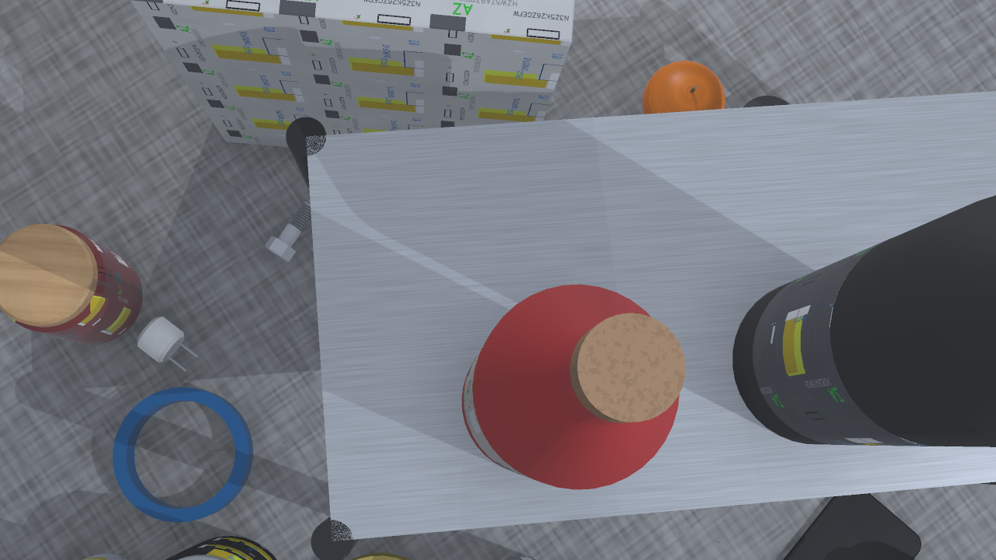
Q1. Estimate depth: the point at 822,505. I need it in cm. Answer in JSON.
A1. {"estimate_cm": 88.1}

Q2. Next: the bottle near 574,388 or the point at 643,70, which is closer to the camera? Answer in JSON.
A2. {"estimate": "bottle near 574,388"}

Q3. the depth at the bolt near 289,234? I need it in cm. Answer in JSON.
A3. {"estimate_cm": 86.9}

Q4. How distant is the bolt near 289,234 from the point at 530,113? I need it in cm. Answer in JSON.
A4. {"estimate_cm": 22.2}

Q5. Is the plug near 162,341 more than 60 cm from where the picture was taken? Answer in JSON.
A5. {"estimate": true}

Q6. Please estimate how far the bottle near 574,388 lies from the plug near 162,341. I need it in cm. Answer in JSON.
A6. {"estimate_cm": 56.9}

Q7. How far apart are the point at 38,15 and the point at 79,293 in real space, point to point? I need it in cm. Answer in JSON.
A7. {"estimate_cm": 27.2}

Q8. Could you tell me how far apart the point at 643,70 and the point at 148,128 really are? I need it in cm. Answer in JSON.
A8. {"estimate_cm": 38.0}

